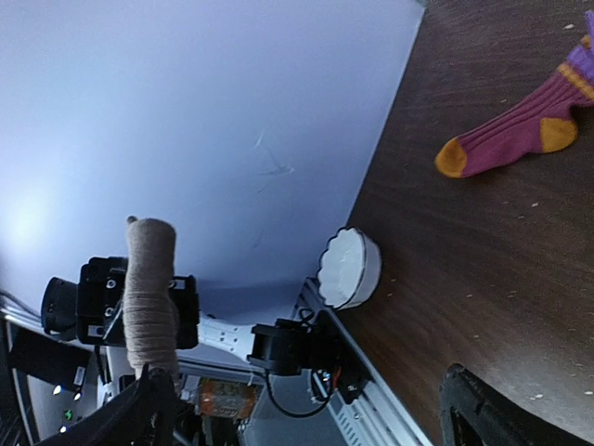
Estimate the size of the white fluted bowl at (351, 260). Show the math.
Physical size ≈ 12.8 cm
Edges: (331, 306), (366, 237)
Size in the image = √((366 − 331)² + (306 − 237)²) = 77 px
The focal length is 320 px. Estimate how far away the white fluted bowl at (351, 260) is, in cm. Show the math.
Distance from the camera = focal length × physical size ÷ size in the image = 320 × 12.8 ÷ 77 = 53.2 cm
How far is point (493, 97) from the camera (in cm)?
34.8
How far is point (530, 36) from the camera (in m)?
0.293
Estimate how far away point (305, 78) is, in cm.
58.2
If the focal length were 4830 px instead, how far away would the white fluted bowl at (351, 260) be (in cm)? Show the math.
Distance from the camera = focal length × physical size ÷ size in the image = 4830 × 12.8 ÷ 77 = 802.9 cm
